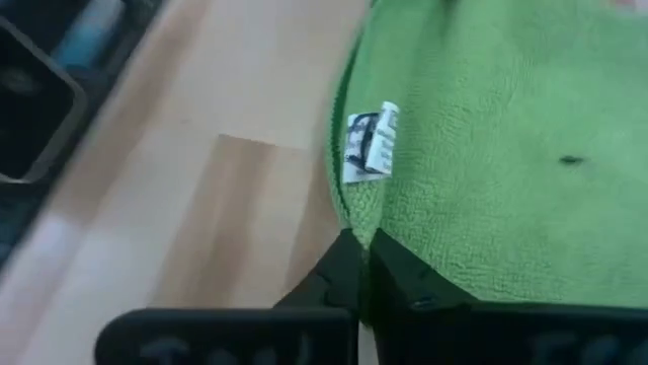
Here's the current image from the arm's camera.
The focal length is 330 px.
Checking: how far is the spot at pixel [258, 267] from my camera right now? A rough figure will do.
=> 0.11 metres
Tell me how far it is between the white tag at pixel [365, 142] and the spot at pixel [80, 31]. A rough figure will do.
=> 0.13 metres
